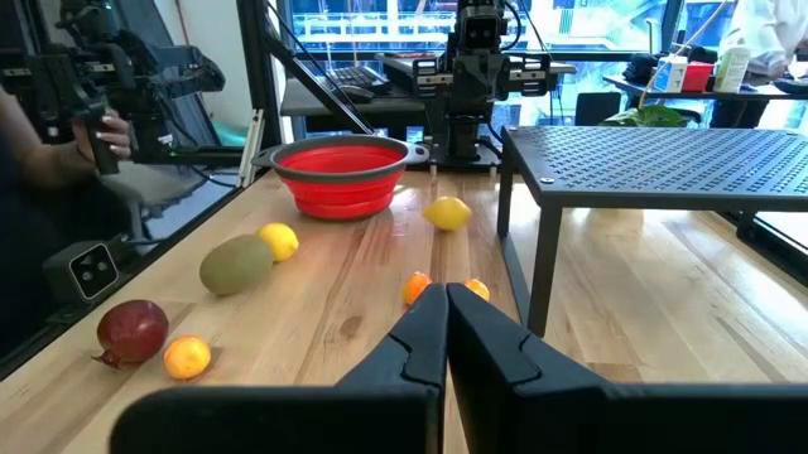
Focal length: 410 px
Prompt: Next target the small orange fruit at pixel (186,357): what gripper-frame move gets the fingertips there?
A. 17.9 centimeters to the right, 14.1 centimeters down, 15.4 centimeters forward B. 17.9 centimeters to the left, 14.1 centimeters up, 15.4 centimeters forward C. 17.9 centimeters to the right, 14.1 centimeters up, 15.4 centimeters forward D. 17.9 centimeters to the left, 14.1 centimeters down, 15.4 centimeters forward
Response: D.

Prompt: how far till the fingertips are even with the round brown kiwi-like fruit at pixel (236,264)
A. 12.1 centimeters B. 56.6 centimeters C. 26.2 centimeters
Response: C.

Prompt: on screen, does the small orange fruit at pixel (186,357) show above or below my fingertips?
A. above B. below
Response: B.

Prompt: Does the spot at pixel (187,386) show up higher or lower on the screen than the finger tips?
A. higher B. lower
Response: B.

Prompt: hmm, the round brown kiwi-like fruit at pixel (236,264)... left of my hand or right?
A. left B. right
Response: A.

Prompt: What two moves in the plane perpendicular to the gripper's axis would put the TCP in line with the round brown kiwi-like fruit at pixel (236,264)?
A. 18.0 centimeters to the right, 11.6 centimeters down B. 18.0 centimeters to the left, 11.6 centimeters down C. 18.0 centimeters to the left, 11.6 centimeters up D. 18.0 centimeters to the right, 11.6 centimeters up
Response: B.

